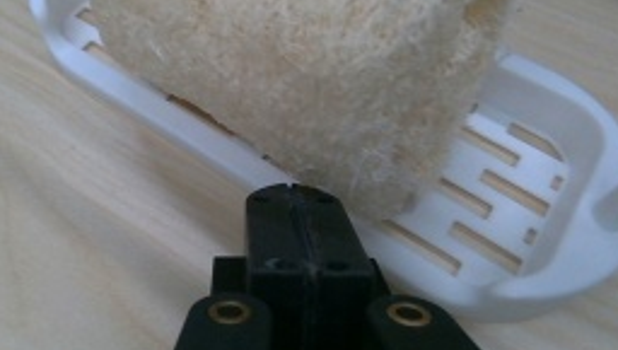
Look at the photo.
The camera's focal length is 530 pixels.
[request] Relative to the surface at 377,155, how far back does the surface at 8,47 sit, in centimeters?
[reply] 4.7 cm.
[request] Relative to the sponge at 305,32, how far back does the surface at 155,249 sit, in centimeters?
[reply] 3.2 cm.
[request] Relative to the surface at 430,3, how far back does the surface at 201,257 sit, in centimeters?
[reply] 3.5 cm.
[request] Relative to the surface at 206,88, how far back does the surface at 95,199 sit, in centimeters?
[reply] 2.2 cm.
[request] What is the distance between the surface at 201,257 and the sponge at 305,32, measured point to point, in centimeters?
[reply] 5.9 cm.
[request] Please give distance of the surface at 8,47 from the surface at 377,155. Use centimeters.
[reply] 11.6 cm.
[request] In three-dimensional space, how far apart are the surface at 155,249 and the surface at 95,199, in centimeters?
[reply] 2.1 cm.
